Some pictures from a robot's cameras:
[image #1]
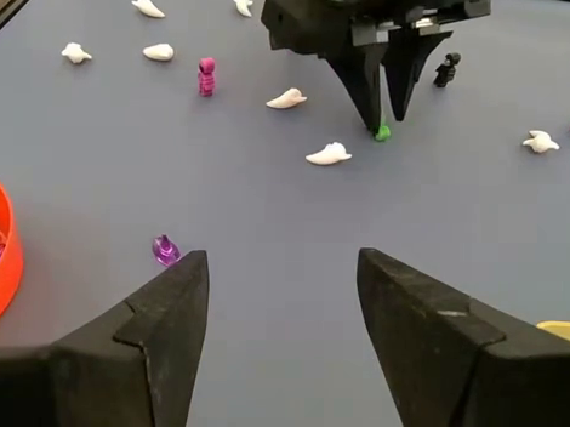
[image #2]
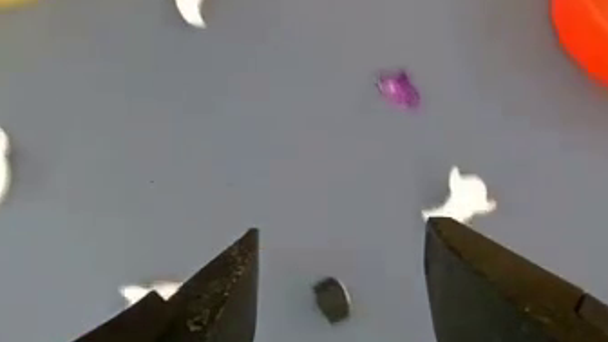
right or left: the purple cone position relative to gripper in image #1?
Left.
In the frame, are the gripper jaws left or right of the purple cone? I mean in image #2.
Left.
